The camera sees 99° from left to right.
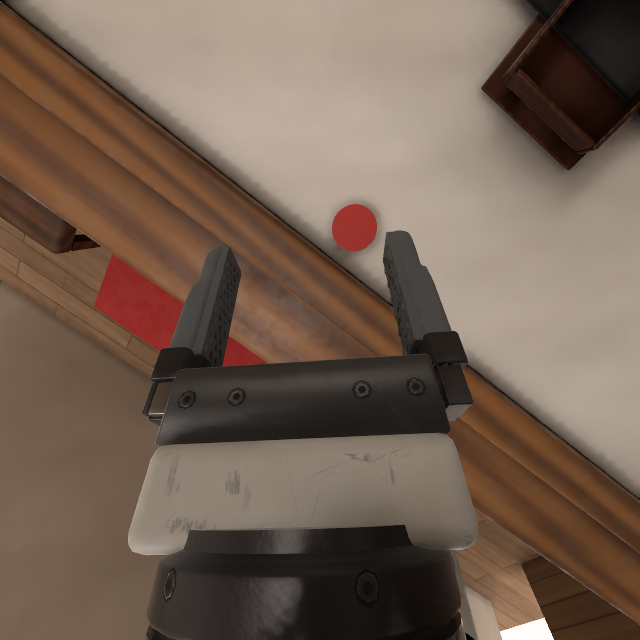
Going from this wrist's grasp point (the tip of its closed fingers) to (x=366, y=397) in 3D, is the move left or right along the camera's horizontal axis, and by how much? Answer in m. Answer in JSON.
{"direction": "right", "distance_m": 0.016}

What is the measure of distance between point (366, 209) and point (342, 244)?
0.04 metres

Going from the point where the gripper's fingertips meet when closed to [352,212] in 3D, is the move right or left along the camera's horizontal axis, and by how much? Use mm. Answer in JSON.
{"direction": "right", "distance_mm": 36}

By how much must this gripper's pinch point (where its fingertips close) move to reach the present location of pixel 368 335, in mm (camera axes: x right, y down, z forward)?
(56, 47, 160)

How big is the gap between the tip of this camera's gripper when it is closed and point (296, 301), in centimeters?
19.6

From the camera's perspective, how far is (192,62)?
0.24m

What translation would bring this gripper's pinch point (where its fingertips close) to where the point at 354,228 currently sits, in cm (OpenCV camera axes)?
(3.9, -5.8, 13.8)

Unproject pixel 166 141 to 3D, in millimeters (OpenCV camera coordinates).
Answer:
(-139, -162, 246)

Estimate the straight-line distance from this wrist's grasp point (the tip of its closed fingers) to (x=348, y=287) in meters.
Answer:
0.15

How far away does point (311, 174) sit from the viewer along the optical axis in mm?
258

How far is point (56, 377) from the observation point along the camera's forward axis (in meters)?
1.16

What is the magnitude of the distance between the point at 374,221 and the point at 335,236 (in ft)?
0.13

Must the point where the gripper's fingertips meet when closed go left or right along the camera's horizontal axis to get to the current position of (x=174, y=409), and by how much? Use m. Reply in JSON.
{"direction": "left", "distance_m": 0.031}

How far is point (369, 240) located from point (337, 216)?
0.04 meters

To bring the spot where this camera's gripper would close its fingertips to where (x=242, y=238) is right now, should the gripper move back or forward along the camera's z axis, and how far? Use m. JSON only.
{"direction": "forward", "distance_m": 0.141}

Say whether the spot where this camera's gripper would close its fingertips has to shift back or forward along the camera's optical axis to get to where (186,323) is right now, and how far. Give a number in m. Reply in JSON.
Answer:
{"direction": "back", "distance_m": 0.030}

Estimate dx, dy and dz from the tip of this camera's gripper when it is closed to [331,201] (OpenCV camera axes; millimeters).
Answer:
(16, -84, 138)

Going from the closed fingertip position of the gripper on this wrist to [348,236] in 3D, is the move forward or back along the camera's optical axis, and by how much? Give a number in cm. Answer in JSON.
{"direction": "forward", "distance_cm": 14.2}

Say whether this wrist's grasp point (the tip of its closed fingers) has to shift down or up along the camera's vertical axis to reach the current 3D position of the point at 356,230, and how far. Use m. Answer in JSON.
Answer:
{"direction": "up", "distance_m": 0.056}

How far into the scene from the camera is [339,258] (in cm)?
28.4
